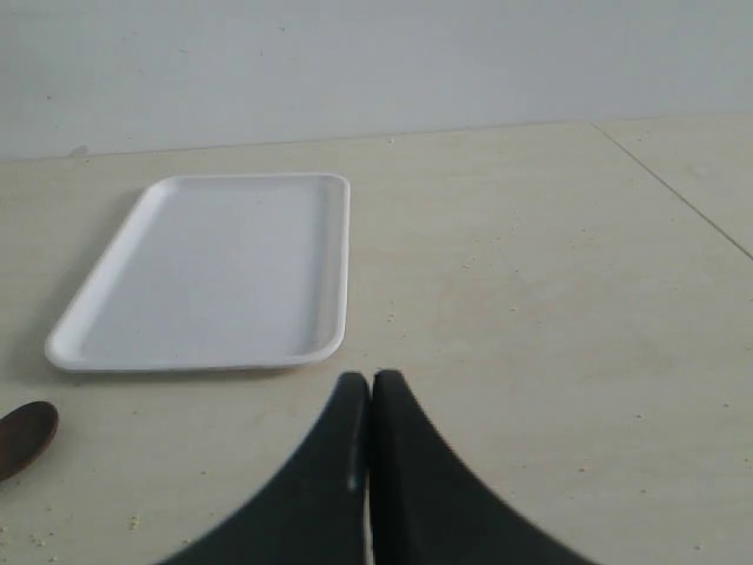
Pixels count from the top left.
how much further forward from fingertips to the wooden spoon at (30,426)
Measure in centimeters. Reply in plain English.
The wooden spoon at (30,426) lies ahead of the gripper tips, along the gripper axis, by 17.0 cm.
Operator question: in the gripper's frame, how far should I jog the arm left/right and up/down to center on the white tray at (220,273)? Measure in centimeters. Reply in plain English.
In the gripper frame, pointing the fingers straight at the white tray at (220,273) calls for a shift of 11.6 cm to the left and 9.9 cm down.
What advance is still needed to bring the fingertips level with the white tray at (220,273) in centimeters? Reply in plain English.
The fingertips would draw level with the white tray at (220,273) after a forward move of 32.3 cm.
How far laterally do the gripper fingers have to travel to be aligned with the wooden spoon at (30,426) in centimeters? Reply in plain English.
Lining my fingers up with the wooden spoon at (30,426) takes a sideways move of 18.7 cm to the left.
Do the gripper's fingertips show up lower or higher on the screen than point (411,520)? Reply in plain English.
The gripper's fingertips are higher in the photo.
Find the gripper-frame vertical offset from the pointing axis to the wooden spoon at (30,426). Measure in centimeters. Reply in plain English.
According to the wrist camera, the wooden spoon at (30,426) sits relative to the claw's center line at 12.8 cm down.
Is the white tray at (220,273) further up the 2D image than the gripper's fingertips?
Yes.
